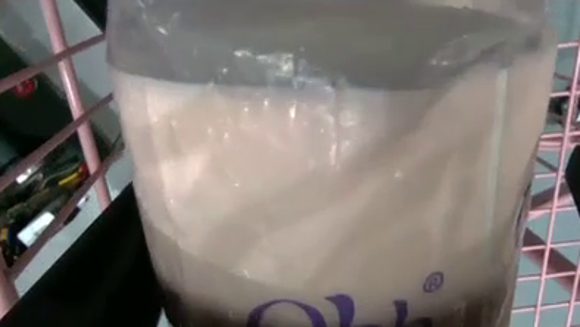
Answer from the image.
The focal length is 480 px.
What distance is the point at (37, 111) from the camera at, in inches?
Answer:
25.2in.
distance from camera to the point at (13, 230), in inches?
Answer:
31.8in.
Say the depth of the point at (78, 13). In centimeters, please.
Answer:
58.5cm.
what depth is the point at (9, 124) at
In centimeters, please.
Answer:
65.5cm.
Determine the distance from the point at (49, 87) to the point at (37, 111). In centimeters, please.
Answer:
3.9cm.
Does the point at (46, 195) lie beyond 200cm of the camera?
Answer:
No.
